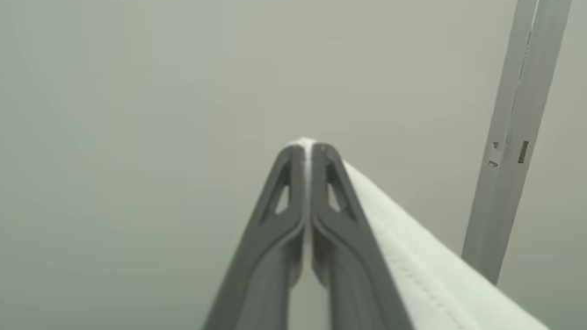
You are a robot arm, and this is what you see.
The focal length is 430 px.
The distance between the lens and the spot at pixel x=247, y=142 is 0.54 m.
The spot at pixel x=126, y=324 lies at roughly 0.60 m from the camera.
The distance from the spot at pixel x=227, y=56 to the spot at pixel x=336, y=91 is 0.14 m.
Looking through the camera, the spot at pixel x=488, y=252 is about 0.66 m away.
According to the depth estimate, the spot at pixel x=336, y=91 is 0.53 m from the camera.
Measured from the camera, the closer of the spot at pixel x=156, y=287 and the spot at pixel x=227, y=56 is the spot at pixel x=227, y=56.
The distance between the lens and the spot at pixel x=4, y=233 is 0.53 m.
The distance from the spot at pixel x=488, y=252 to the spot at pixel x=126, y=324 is 0.53 m.
